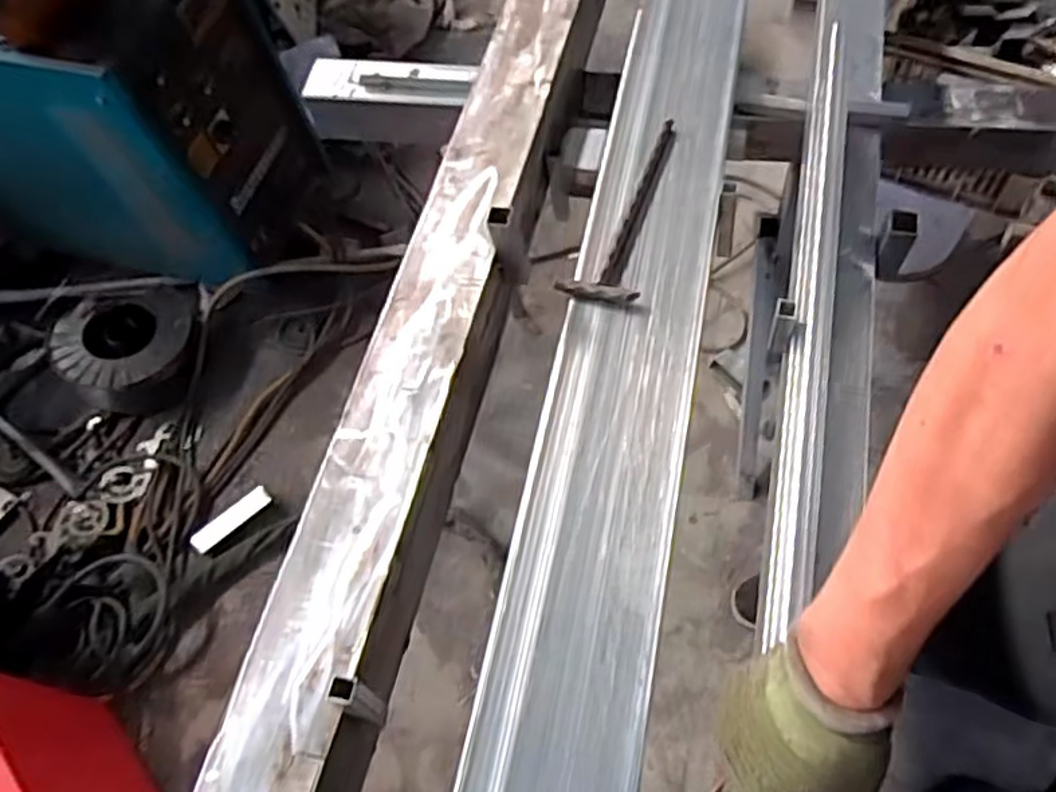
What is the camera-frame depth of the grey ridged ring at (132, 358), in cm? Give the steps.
Opposite edges: (47, 350), (195, 350)
Physical span across the line of sight ≈ 29.7 cm
Span in the image = 195 - 47 = 148 px
Focal length ≈ 790 px
Depth = focal length × physical span / span in the image = 790 × 29.7 / 148 = 158.5 cm
